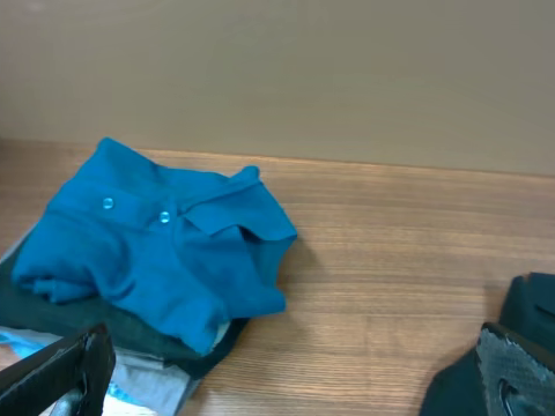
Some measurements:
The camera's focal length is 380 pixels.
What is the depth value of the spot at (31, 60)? roughly 54.1 cm
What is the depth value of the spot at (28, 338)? roughly 35.9 cm
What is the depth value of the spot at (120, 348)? roughly 34.7 cm
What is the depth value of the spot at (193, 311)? roughly 33.2 cm
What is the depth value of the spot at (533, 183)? roughly 61.1 cm
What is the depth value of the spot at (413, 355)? roughly 43.3 cm
